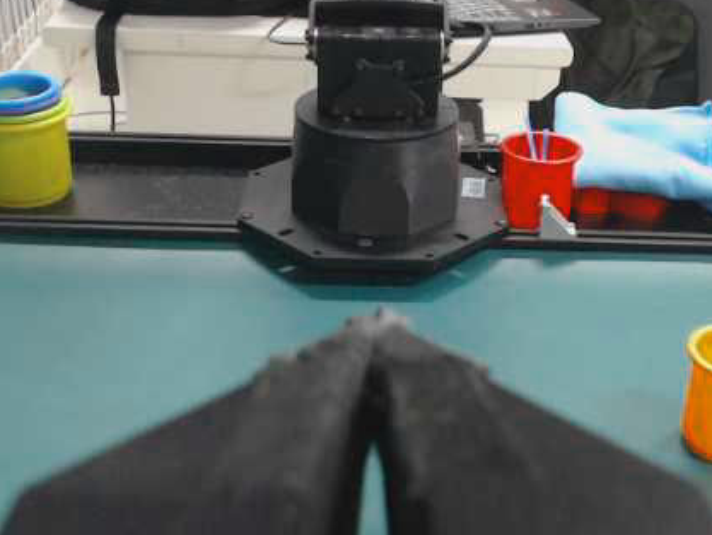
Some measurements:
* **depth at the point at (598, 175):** 87.5 centimeters.
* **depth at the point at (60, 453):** 11.2 centimeters.
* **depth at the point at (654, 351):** 70.8 centimeters.
